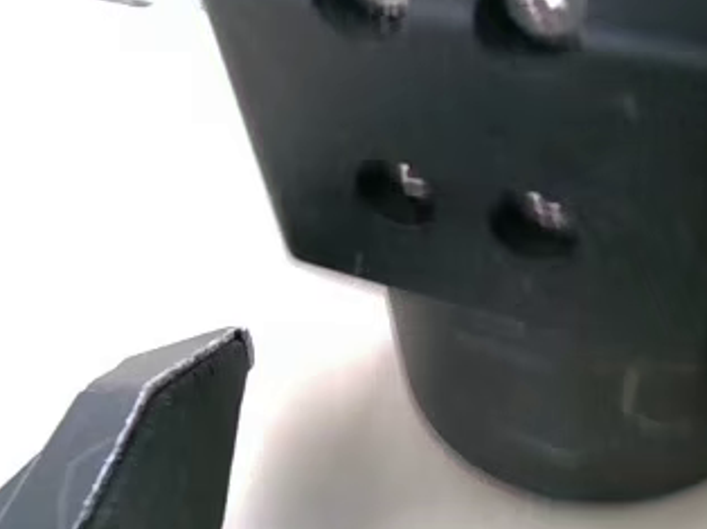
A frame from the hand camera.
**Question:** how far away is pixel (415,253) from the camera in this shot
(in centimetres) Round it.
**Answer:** 6 centimetres

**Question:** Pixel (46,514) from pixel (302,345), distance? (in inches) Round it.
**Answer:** 2 inches

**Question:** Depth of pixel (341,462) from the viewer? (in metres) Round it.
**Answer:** 0.10 metres

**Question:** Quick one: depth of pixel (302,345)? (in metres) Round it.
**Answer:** 0.12 metres

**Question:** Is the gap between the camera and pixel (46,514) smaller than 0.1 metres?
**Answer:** yep

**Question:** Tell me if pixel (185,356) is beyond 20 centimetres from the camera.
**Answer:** nope

